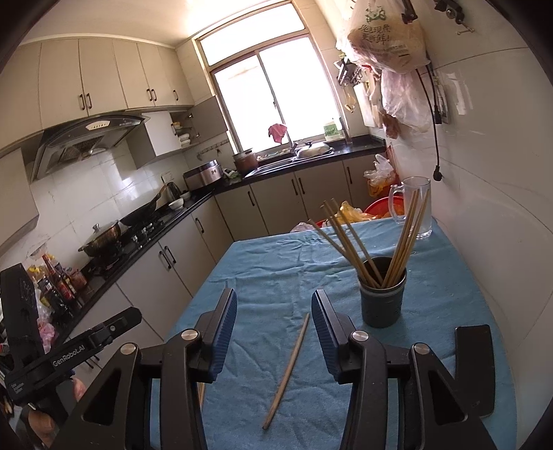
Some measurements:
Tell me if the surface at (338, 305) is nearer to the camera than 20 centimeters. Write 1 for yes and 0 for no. 0
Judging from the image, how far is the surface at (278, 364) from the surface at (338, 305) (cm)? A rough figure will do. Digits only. 17
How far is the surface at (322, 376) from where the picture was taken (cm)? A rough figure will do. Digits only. 26
